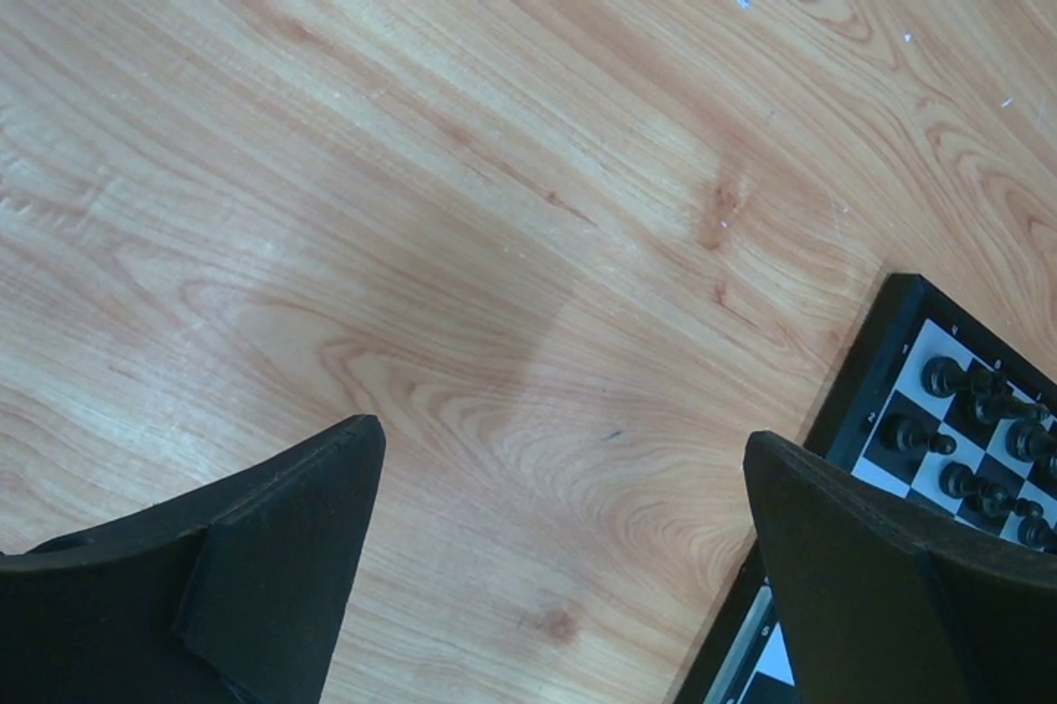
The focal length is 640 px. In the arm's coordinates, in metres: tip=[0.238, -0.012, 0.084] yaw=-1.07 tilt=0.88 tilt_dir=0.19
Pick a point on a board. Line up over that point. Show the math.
Board: at (916, 329)
Spot straight below the gripper: (489, 400)
Error right in the picture ≈ 0.175 m
Error up in the picture ≈ 0.026 m
Picture right, in the arm's axes = (cos(yaw), sin(yaw)) = (cos(-1.07), sin(-1.07)) = (0.480, -0.877)
Picture up, in the arm's axes = (-sin(yaw), cos(yaw)) = (0.877, 0.480)
Move = error right · picture right + error up · picture up = 0.175 · (0.480, -0.877) + 0.026 · (0.877, 0.480) = (0.107, -0.141) m
Target = tip + move = (0.238, -0.012) + (0.107, -0.141) = (0.345, -0.153) m
Distance to move = √(0.107² + (-0.141)²) = 0.177 m
Lined up before moving (within 0.02 m)? 0.177 ≥ 0.02, so no
